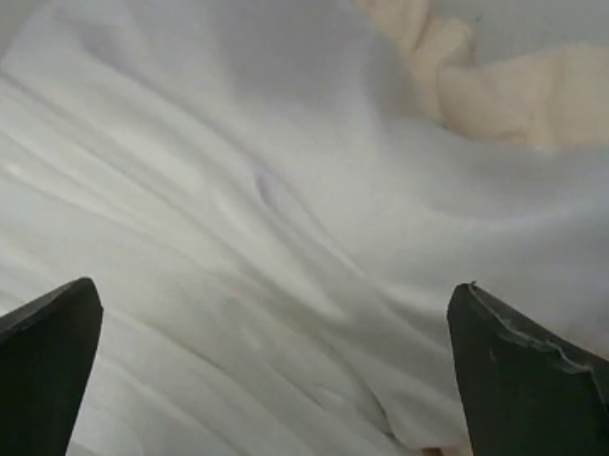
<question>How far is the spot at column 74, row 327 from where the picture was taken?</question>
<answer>136 mm.</answer>
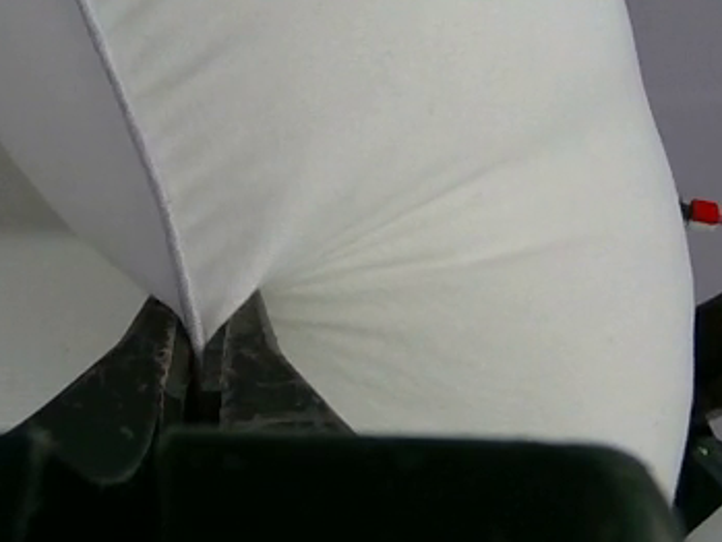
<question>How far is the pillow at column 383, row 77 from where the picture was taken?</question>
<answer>146 mm.</answer>
